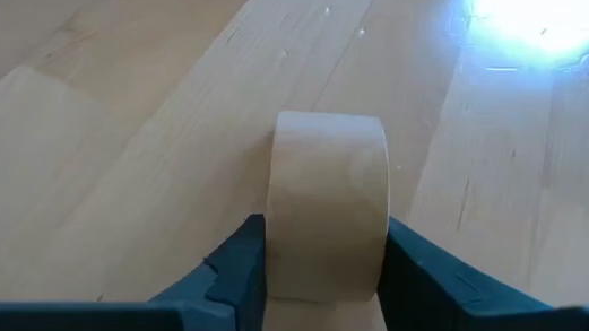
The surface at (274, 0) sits 6 inches from the camera.
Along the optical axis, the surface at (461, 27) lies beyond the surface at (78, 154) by 2 inches.
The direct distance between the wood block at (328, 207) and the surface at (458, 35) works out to 5 inches.
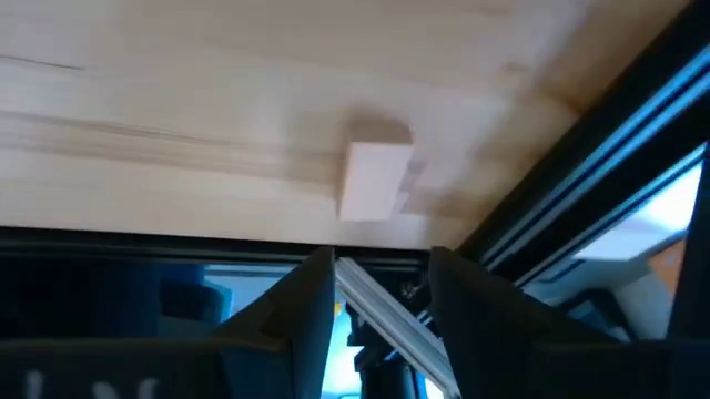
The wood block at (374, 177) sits 8 inches from the camera.
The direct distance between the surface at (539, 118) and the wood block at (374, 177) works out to 4 inches.
